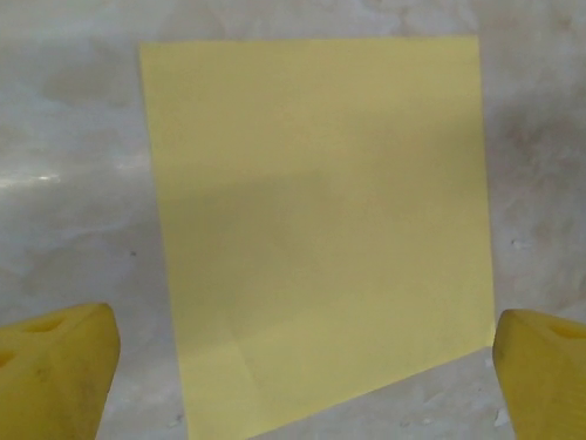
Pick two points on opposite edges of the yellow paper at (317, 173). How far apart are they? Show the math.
Real size ≈ 19.5 cm
Opposite edges: (309, 41), (331, 405)
Size in the image = √((331 - 309)² + (405 - 41)²) = 365 px
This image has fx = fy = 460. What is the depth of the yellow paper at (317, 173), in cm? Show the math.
Distance = focal length · real size / size in the image = 460 · 19.5 / 365 = 24.6 cm
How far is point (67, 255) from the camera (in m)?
0.19
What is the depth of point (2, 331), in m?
0.08
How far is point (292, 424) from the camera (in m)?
0.24
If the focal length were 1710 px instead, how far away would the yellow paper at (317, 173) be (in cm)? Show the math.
Distance = focal length · real size / size in the image = 1710 · 19.5 / 365 = 91.4 cm
